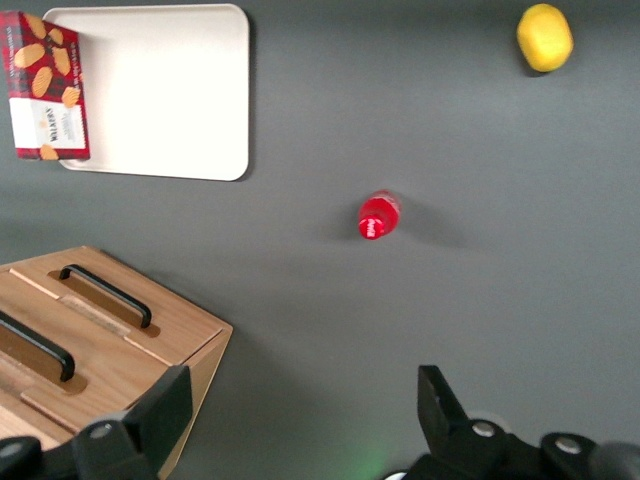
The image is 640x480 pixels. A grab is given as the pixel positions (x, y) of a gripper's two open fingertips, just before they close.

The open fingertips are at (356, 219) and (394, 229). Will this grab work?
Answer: Yes

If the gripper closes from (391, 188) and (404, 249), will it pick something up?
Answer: No

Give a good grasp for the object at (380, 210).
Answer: [[343, 223], [407, 217]]

